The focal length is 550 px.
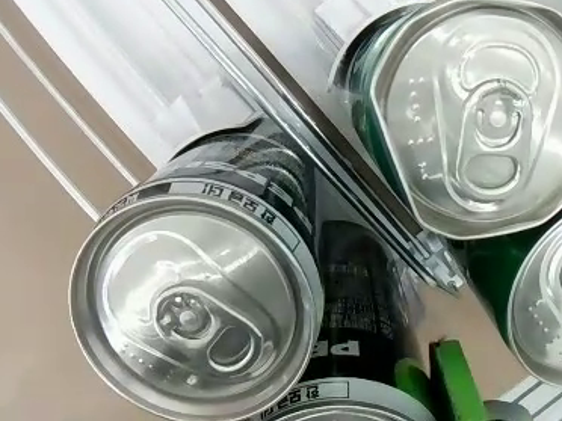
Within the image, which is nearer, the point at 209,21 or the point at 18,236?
the point at 209,21

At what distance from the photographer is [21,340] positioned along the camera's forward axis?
0.286 meters

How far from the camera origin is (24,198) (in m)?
0.261

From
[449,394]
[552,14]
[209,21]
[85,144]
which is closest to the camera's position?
[552,14]

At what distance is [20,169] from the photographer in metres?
0.257

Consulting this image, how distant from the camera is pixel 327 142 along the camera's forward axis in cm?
23.8

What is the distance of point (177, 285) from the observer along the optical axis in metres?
0.108

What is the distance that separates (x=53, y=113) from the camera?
24.8cm

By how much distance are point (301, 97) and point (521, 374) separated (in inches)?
7.72

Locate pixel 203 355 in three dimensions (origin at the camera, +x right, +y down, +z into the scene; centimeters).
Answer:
(-1.7, 3.0, 11.3)

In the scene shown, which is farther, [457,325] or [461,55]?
[457,325]

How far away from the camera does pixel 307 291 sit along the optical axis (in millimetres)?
108

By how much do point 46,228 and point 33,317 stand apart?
0.179 ft

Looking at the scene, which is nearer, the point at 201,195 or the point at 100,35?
the point at 201,195

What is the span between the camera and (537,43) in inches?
3.80

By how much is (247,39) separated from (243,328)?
152mm

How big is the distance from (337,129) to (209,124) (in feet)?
0.184

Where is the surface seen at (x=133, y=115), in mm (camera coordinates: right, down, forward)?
(-67, -42, 239)

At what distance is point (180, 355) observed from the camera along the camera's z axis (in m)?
0.114

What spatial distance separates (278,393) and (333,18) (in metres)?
0.162

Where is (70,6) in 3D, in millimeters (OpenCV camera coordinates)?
(-98, -91, 226)

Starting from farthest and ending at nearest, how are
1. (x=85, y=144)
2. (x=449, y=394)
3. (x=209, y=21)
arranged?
(x=85, y=144)
(x=209, y=21)
(x=449, y=394)

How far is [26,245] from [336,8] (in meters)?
0.194
